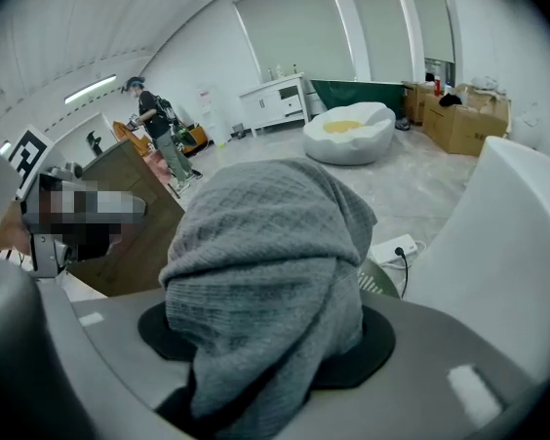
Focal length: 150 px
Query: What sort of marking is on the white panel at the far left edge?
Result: It has a black and white square marker pattern, like a fiducial tag.
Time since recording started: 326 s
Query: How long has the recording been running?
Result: It has been running for 326 s.
Query: Would the cream beanbag seen at [347, 131] be more than 0.45 m from the camera in this shot?
Result: yes
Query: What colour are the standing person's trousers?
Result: Greyish green
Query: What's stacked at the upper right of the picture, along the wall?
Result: Those are brown cardboard boxes.
